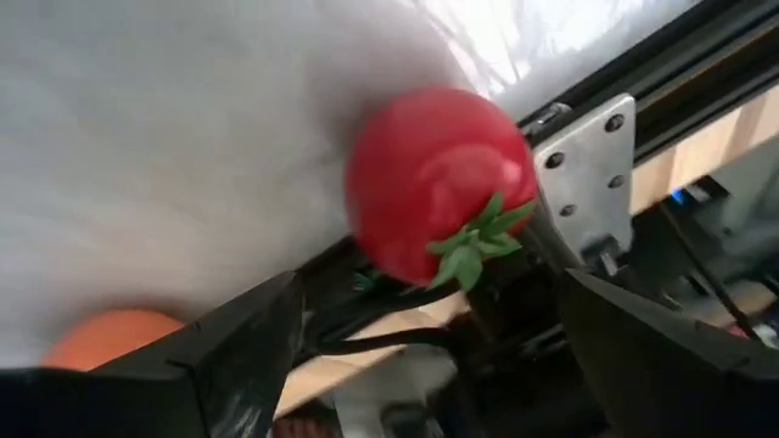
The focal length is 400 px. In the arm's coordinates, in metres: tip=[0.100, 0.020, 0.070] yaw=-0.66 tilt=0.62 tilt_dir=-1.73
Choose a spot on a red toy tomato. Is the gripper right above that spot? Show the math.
Red toy tomato: pixel (433, 183)
Where the gripper would land: (390, 201)
Gap right in the picture ≈ 0.012 m
Gap up in the picture ≈ 0.009 m
Picture right, in the arm's axes = (cos(yaw), sin(yaw)) = (cos(-0.66), sin(-0.66)) = (0.790, -0.613)
Picture up, in the arm's axes = (-sin(yaw), cos(yaw)) = (0.613, 0.790)
Move = gap right · picture right + gap up · picture up = 0.012 · (0.790, -0.613) + 0.009 · (0.613, 0.790) = (0.015, 0.000) m
Target = tip + move = (0.100, 0.020) + (0.015, 0.000) = (0.115, 0.020) m
Distance to move = √(0.015² + 0.000²) = 0.015 m
Lined up (within 0.02 m)? 0.015 < 0.02, so yes
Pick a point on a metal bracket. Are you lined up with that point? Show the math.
Metal bracket: pixel (584, 164)
Where the gripper would land: (390, 201)
Gap right in the picture ≈ 0.117 m
Gap up in the picture ≈ -0.045 m (as if seen from straight overhead; perspective puts the point's pixel above the landing spot)
Picture right, in the arm's axes = (cos(yaw), sin(yaw)) = (cos(-0.66), sin(-0.66)) = (0.790, -0.613)
Picture up, in the arm's axes = (-sin(yaw), cos(yaw)) = (0.613, 0.790)
Move = gap right · picture right + gap up · picture up = 0.117 · (0.790, -0.613) + (-0.045) · (0.613, 0.790) = (0.065, -0.107) m
Target = tip + move = (0.100, 0.020) + (0.065, -0.107) = (0.165, -0.087) m
Distance to move = √(0.065² + (-0.107)²) = 0.125 m
Lined up (within 0.02 m)? 0.125 ≥ 0.02, so no
